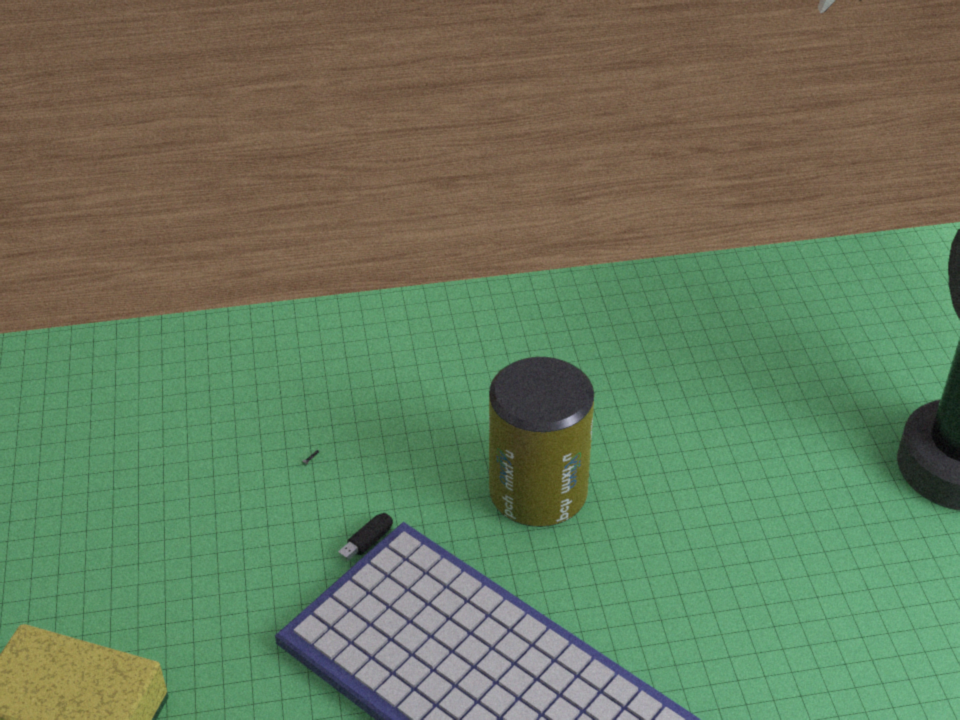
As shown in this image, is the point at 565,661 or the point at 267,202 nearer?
the point at 565,661

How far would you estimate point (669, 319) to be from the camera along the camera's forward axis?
1.213 meters

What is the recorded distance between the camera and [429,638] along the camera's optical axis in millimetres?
962

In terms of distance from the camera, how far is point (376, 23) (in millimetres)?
3377

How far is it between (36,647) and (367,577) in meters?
0.224

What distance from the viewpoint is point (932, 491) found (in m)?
1.053

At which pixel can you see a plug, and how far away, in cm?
[366,536], 102.8 cm

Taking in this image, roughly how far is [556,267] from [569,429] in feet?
5.780

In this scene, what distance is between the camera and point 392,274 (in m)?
2.713

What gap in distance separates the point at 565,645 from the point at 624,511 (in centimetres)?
14.0

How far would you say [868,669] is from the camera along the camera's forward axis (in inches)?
37.73

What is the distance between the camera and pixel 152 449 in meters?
1.108

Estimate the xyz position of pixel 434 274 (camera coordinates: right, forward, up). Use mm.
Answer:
(-87, 2712, 163)

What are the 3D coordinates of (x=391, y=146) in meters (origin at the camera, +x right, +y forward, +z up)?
(-0.187, 3.015, 0.452)

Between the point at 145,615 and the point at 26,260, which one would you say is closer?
the point at 145,615

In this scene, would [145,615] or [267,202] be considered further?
[267,202]

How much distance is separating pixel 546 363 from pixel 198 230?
1914 millimetres

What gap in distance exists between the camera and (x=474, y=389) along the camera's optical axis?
115.4cm
